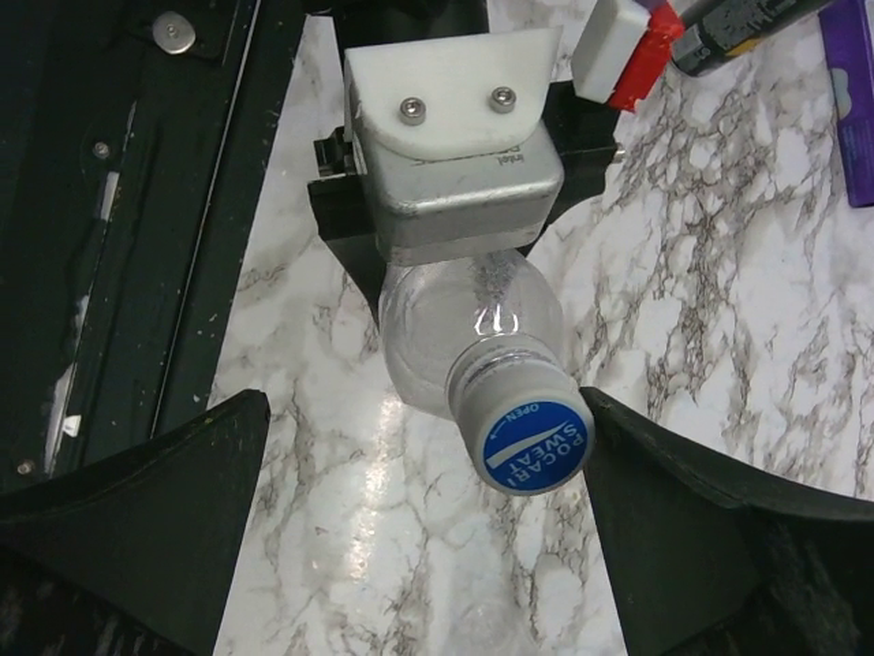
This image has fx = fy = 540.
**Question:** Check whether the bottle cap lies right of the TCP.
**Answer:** Yes.

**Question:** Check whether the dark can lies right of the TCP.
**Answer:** Yes.

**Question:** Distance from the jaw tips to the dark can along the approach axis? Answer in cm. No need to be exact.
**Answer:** 35 centimetres.

